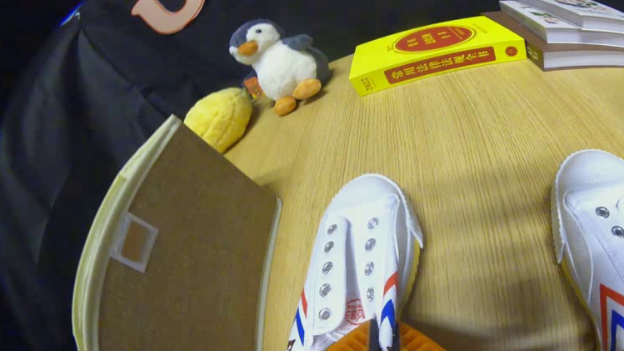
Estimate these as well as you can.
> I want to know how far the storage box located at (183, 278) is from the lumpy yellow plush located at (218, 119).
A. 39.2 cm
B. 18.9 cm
A. 39.2 cm
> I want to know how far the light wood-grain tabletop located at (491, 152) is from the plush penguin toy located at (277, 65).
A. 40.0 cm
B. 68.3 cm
A. 40.0 cm
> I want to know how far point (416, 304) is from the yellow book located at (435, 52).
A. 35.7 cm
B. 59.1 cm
A. 35.7 cm
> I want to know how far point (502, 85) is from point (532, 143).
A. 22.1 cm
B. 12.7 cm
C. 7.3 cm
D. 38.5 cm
B. 12.7 cm
